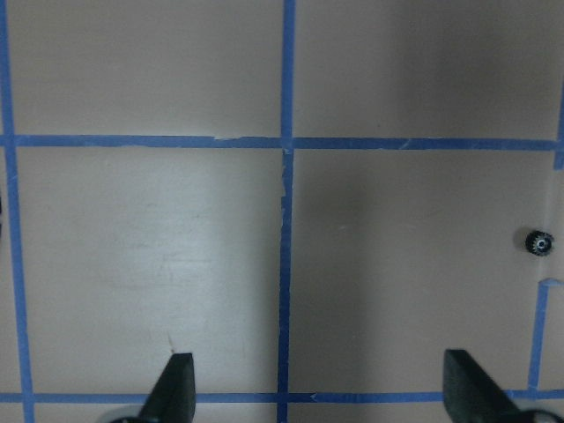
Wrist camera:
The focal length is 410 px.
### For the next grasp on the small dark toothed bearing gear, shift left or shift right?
right

